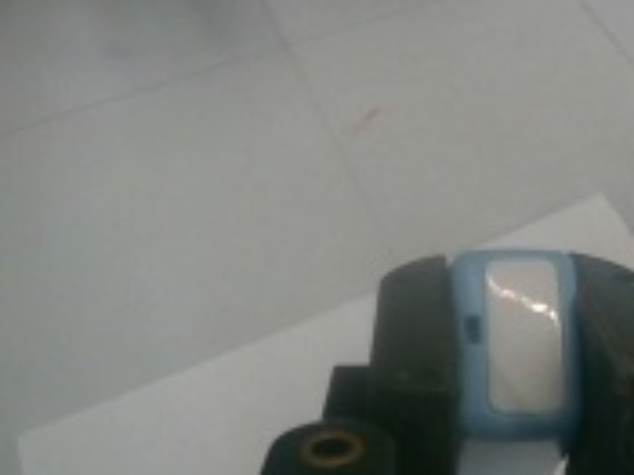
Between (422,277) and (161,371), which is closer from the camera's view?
(422,277)

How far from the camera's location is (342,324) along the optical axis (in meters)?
0.188

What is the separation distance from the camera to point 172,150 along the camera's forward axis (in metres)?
0.230

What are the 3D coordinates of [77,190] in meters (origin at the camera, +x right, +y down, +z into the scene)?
(-0.063, -0.012, 0.226)

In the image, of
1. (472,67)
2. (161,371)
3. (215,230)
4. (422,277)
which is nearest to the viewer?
(422,277)

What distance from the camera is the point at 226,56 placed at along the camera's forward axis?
0.820 ft

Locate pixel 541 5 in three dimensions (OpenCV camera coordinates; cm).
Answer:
(7.1, -7.4, 24.5)

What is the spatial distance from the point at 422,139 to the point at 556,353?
14.0 centimetres

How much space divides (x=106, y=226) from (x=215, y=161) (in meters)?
0.034

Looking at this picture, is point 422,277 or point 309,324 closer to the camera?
point 422,277

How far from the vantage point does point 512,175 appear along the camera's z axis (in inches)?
8.18

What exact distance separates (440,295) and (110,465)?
0.112 metres

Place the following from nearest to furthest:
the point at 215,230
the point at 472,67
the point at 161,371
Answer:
the point at 161,371
the point at 215,230
the point at 472,67

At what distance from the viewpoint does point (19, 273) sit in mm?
212

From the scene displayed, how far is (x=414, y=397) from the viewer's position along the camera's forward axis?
7.4 centimetres

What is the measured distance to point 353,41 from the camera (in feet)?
0.809

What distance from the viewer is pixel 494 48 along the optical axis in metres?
0.237

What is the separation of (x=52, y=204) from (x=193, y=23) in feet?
0.250

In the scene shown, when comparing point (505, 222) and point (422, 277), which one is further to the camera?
point (505, 222)

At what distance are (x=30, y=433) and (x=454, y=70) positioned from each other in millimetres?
149

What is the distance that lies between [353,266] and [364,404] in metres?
0.119

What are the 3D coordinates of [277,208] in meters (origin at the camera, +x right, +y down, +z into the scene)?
(-0.010, -0.007, 0.213)

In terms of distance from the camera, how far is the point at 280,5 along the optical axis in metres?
0.261
